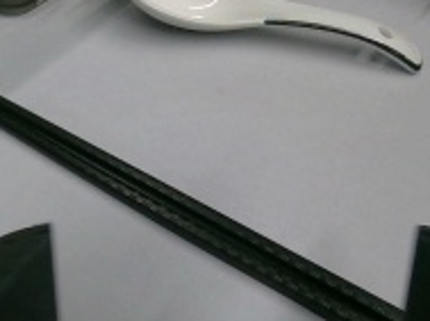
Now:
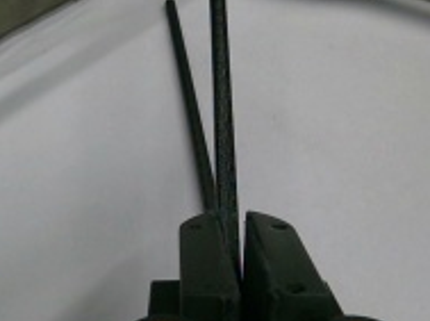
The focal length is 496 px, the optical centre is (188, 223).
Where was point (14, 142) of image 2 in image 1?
out of view
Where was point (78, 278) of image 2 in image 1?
out of view
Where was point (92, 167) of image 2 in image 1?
out of view
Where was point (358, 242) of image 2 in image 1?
out of view
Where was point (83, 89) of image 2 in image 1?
out of view
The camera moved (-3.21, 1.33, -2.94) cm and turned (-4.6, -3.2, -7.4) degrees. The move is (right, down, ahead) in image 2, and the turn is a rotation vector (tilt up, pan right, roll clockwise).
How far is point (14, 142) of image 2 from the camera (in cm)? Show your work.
Match in image 1: out of view, so can't triangulate
Depth by eye ≈ 17.4 cm
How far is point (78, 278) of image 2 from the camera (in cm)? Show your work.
Match in image 1: out of view, so can't triangulate
Depth by eye ≈ 15.2 cm
